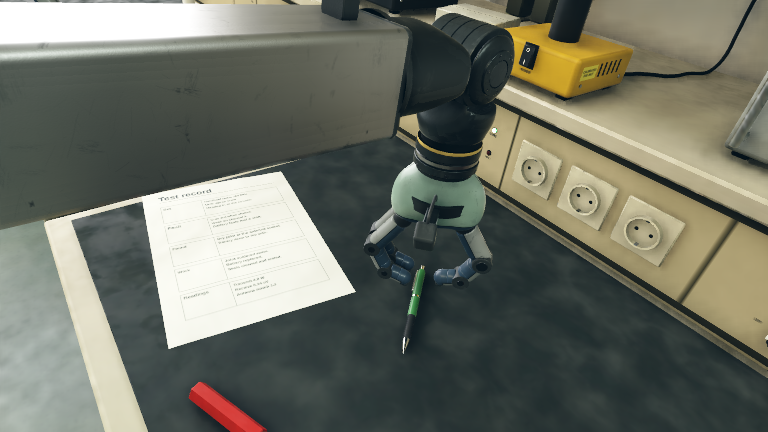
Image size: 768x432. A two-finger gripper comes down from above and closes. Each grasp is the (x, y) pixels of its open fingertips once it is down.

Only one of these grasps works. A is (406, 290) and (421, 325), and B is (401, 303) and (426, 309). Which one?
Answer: B

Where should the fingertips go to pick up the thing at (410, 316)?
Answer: [[400, 303], [426, 309]]

